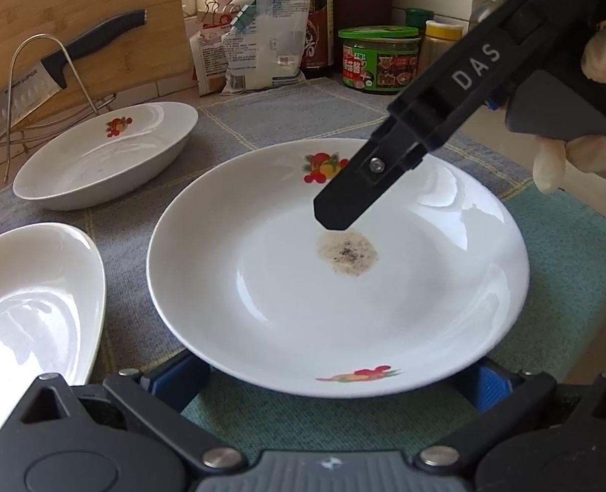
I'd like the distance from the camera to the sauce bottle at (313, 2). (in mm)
405 millimeters

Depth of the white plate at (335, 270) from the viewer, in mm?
186 millimeters

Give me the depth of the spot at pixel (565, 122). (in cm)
13.5 centimeters

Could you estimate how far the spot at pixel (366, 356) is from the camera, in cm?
14.4 centimeters

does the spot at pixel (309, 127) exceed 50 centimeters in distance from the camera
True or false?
false

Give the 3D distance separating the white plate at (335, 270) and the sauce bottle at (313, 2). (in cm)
39.4 centimeters

